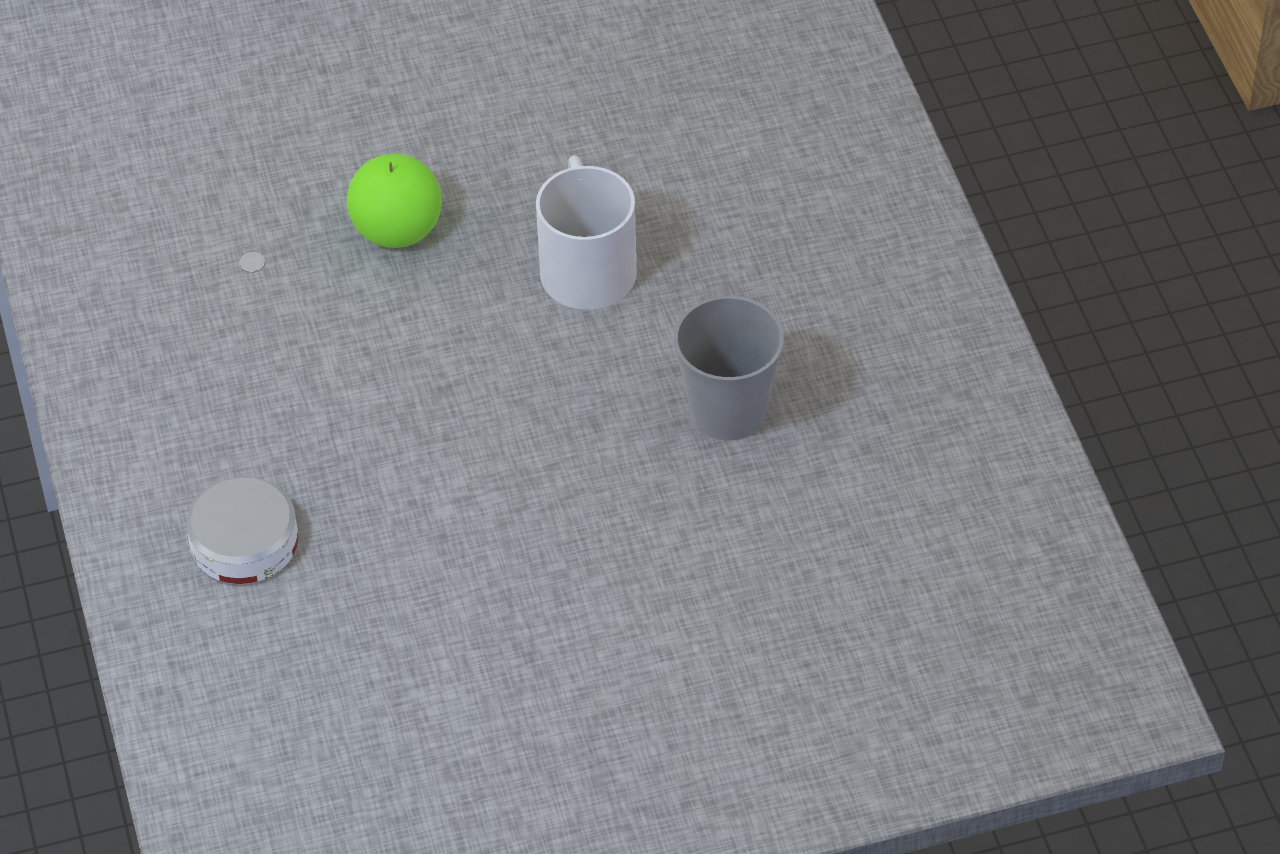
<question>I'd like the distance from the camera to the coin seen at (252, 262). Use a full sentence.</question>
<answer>The camera is separated from the coin seen at (252, 262) by 304 cm.</answer>
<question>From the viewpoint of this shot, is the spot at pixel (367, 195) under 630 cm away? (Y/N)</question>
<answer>Y</answer>
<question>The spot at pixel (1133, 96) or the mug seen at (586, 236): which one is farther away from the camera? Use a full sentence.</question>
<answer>Of the spot at pixel (1133, 96) and the mug seen at (586, 236), the one sitting further away is the spot at pixel (1133, 96).</answer>
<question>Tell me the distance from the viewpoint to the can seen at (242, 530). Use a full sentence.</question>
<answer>Looking through the camera, the can seen at (242, 530) is about 282 cm away.</answer>
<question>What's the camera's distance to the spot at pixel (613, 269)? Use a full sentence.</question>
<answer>The z-distance from the camera to the spot at pixel (613, 269) is 297 cm.</answer>
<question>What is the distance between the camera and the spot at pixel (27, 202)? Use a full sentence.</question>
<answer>The spot at pixel (27, 202) has a depth from the camera of 309 cm.</answer>
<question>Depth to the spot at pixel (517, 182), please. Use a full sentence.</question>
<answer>In camera coordinates, the spot at pixel (517, 182) has a depth of 309 cm.</answer>
